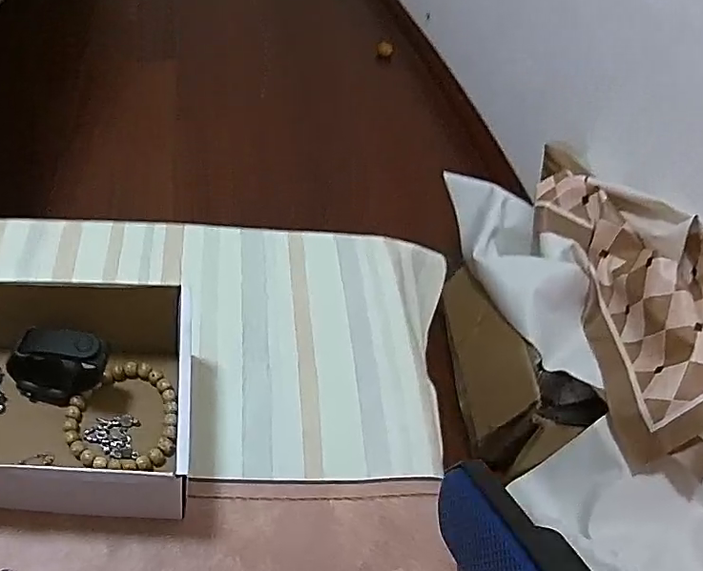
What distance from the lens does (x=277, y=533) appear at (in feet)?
1.065

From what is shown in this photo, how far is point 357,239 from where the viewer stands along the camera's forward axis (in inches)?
19.77

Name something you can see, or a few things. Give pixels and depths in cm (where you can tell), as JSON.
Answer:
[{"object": "white cardboard box", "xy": [27, 488], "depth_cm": 26.1}, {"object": "black watch", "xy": [57, 364], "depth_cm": 31.6}, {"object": "wooden bead bracelet", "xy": [162, 412]}, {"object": "striped cloth", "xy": [294, 355], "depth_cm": 41.1}]

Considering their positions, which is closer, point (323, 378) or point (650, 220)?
point (323, 378)

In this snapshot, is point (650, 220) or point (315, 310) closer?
point (315, 310)

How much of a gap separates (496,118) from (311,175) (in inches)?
19.48

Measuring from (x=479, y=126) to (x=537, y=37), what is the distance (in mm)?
336

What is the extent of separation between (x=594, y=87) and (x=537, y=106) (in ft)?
0.707

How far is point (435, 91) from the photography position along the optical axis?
65.55 inches

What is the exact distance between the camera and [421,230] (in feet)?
4.055

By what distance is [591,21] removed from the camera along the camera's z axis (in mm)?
966

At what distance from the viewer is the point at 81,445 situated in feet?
1.047

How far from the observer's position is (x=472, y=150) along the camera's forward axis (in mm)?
1492

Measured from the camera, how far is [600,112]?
0.987 m

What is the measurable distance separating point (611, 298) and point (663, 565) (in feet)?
1.302

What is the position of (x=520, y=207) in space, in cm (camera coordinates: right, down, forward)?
(29.1, -12.9, 96.7)

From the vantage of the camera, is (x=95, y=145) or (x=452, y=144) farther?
(x=452, y=144)

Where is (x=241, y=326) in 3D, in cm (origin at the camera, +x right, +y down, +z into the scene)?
(-7.8, 2.9, 41.5)
